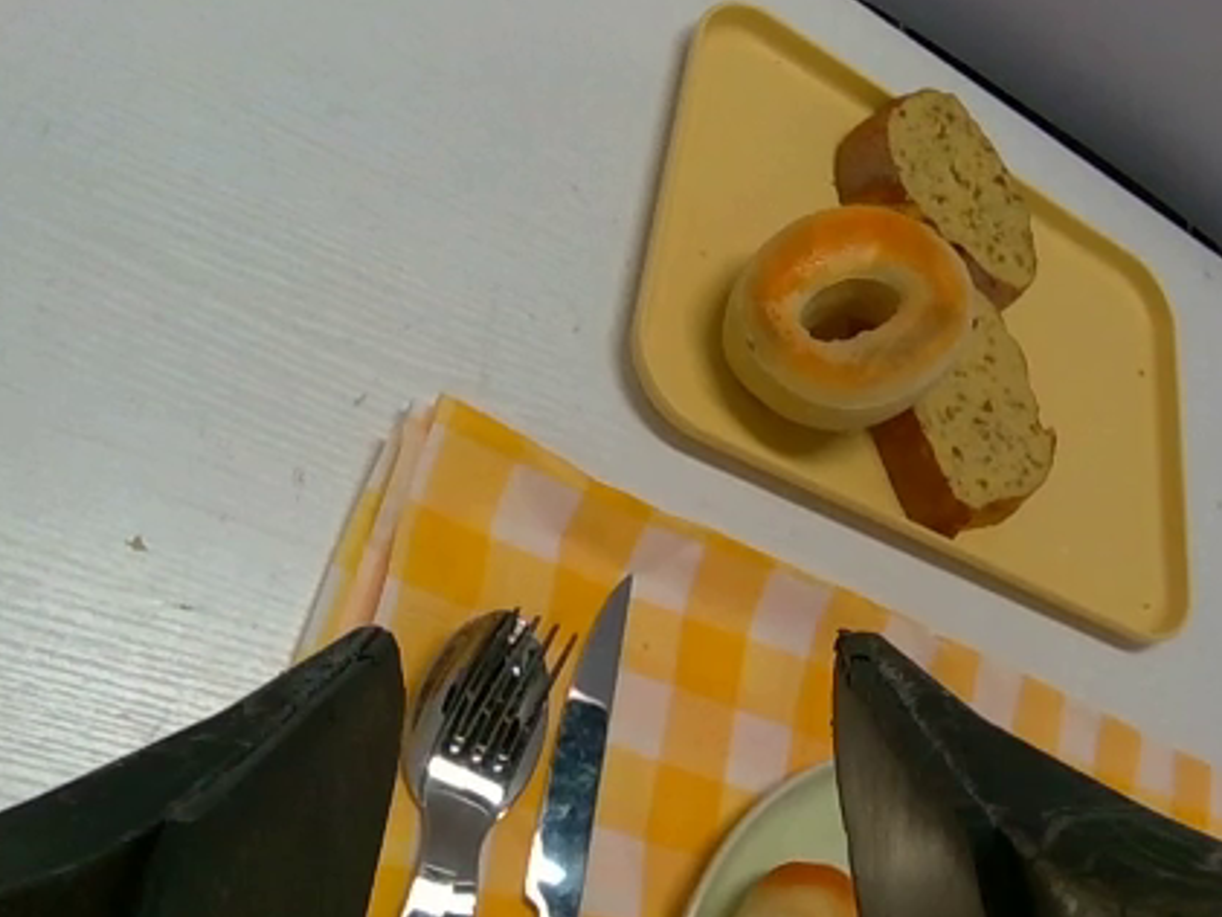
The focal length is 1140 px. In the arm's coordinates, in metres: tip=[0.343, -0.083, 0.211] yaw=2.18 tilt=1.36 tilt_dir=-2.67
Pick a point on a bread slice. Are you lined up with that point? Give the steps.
Bread slice: at (924, 161)
Where the gripper would land, going straight down: (235, 851)
Gap right in the picture ≈ 0.237 m
Gap up in the picture ≈ 0.315 m
Picture right, in the arm's axes = (cos(yaw), sin(yaw)) = (cos(2.18), sin(2.18)) = (-0.572, 0.820)
Picture up, in the arm's axes = (-sin(yaw), cos(yaw)) = (-0.820, -0.572)
Move = gap right · picture right + gap up · picture up = 0.237 · (-0.572, 0.820) + 0.315 · (-0.820, -0.572) = (-0.394, 0.014) m
New position = tip + move = (0.343, -0.083) + (-0.394, 0.014) = (-0.051, -0.069) m
Distance to move = √((-0.394)² + 0.014²) = 0.394 m
Lined up (within 0.02 m)? 0.394 ≥ 0.02, so no
